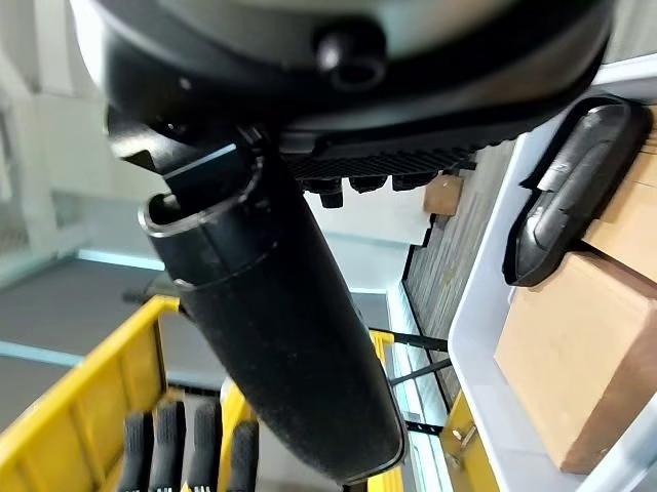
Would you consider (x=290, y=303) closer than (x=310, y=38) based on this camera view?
No

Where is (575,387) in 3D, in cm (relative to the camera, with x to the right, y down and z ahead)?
(31.7, 17.4, 40.4)

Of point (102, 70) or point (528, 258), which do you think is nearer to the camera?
point (102, 70)

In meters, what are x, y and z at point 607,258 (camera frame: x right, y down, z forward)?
(0.351, 0.006, 0.396)

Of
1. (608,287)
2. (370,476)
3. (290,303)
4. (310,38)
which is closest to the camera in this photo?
(310,38)

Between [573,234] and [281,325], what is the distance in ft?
1.607

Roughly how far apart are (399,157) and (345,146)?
0.62 inches

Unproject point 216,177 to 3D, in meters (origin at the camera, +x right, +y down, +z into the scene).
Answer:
(-0.021, -0.014, 0.058)

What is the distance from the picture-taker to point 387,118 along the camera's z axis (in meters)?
0.054

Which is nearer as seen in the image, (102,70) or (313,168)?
(102,70)

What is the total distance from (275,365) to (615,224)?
477 millimetres

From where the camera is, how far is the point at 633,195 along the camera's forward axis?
1.183 ft

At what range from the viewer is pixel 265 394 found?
2.76 inches

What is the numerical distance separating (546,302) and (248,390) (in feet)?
1.744

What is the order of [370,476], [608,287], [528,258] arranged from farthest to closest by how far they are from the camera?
[528,258], [608,287], [370,476]

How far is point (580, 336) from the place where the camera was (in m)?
0.403

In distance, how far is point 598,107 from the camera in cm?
39.1

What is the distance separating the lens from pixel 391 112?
0.053 meters

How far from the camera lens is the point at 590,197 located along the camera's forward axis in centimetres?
39.0

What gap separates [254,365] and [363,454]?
0.043m

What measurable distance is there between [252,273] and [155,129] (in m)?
0.030

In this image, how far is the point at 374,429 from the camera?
0.082 meters

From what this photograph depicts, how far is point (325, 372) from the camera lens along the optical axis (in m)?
0.070
